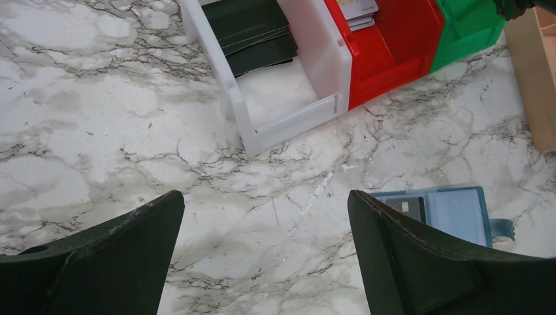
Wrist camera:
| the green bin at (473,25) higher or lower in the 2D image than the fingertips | higher |
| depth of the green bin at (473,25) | 351mm |
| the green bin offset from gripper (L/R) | right by 251mm |
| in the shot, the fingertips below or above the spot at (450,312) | above |
